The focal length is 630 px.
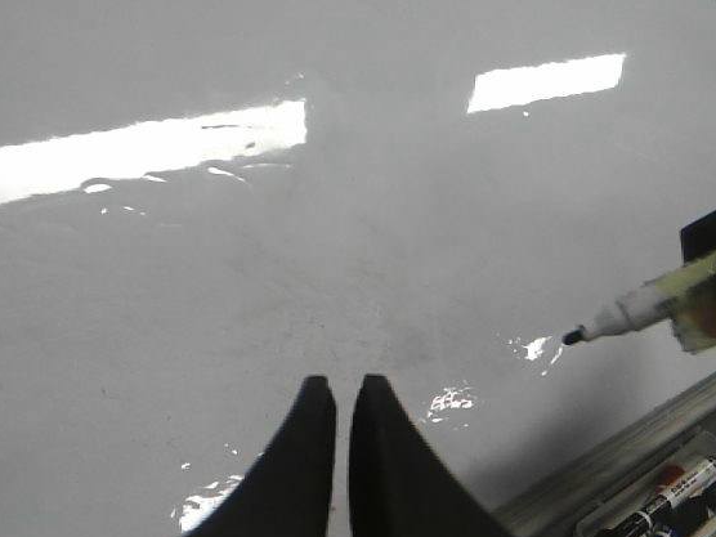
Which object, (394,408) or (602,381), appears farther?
(602,381)

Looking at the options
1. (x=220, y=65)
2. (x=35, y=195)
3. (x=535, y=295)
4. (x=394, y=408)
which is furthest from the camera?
(x=535, y=295)

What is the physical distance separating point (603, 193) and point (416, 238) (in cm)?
16.1

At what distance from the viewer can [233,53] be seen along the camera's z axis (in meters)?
0.317

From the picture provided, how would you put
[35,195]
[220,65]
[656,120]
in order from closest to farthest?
1. [35,195]
2. [220,65]
3. [656,120]

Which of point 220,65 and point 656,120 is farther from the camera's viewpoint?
point 656,120

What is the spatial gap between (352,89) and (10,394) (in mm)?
222

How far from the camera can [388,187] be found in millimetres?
339

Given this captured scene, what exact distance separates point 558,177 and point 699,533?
0.313 meters

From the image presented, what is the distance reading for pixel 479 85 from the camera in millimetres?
398

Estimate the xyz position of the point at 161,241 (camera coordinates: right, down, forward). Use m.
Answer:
(-0.084, -0.012, 0.271)

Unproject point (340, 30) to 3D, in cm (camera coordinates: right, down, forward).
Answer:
(-1.0, -13.5, 35.6)

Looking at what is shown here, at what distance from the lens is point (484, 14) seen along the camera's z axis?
1.382 ft

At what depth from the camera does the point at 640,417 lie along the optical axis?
0.384 metres

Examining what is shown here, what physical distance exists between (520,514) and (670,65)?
0.383 metres

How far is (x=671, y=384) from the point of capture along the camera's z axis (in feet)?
1.331

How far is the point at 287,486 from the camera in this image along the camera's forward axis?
0.078 metres

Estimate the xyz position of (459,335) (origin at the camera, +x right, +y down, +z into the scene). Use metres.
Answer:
(0.052, 0.035, 0.332)

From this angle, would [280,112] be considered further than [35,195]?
Yes

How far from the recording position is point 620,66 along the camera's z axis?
0.477 meters

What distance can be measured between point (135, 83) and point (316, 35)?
0.108 metres

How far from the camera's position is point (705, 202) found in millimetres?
479

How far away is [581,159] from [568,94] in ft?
0.161
